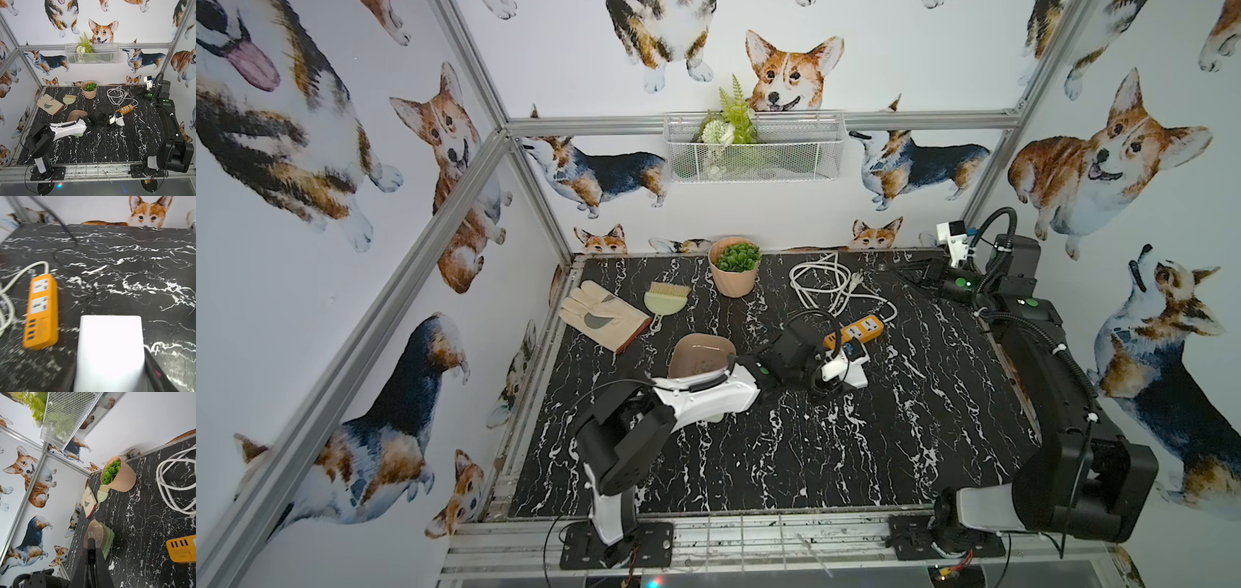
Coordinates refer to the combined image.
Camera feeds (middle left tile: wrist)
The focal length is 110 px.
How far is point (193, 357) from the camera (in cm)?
20.1
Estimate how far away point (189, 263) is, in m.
0.31
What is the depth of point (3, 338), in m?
0.24
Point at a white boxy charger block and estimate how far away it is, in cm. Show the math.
Position in the image: (110, 348)
Edge pixels: (77, 353), (144, 353)
Size in pixels = 144 - 77 = 67 px
Physical size ≈ 4.5 cm
Depth = focal length · physical size / size in pixels = 110 · 4.5 / 67 = 7.4 cm
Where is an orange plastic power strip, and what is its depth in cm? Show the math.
Position in the image: (41, 311)
Edge pixels: (39, 349), (48, 272)
Size in pixels = √((48 - 39)² + (349 - 272)²) = 78 px
Physical size ≈ 16.6 cm
Depth = focal length · physical size / size in pixels = 110 · 16.6 / 78 = 23.4 cm
